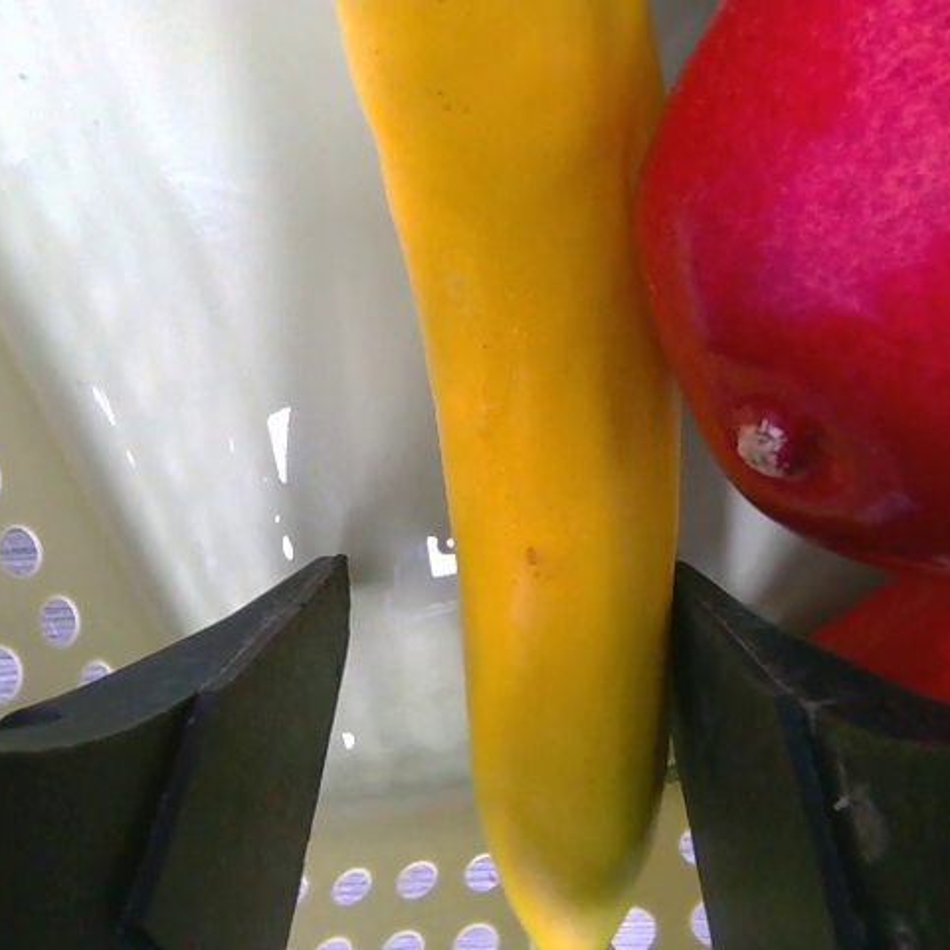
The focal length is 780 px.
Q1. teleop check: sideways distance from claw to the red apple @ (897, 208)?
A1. right by 3.3 centimeters

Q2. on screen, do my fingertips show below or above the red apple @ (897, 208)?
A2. below

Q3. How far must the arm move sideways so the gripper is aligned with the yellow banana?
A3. right by 0.2 centimeters

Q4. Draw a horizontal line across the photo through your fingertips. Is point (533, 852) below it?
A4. yes

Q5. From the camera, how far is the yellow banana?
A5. 8.4 centimeters

